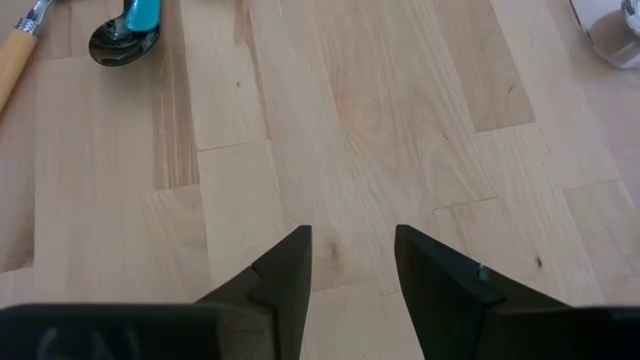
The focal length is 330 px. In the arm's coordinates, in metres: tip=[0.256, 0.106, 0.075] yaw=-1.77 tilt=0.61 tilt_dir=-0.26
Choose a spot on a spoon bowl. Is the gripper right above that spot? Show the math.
Spoon bowl: at (124, 40)
Spot straight below the gripper: (333, 248)
Offset right in the image ≈ -0.129 m
Offset up in the image ≈ 0.123 m
Image right, in the arm's axes = (cos(yaw), sin(yaw)) = (cos(-1.77), sin(-1.77)) = (-0.198, -0.980)
Image up, in the arm's axes = (-sin(yaw), cos(yaw)) = (0.980, -0.198)
Move = offset right * image right + offset up * image up = -0.129 * (-0.198, -0.980) + 0.123 * (0.980, -0.198) = (0.146, 0.102) m
Goal = tip + move = (0.256, 0.106) + (0.146, 0.102) = (0.402, 0.208) m
Distance to move = sqrt(0.146^2 + 0.102^2) = 0.178 m
Lined up (within 0.02 m)? 0.178 >= 0.02, so no
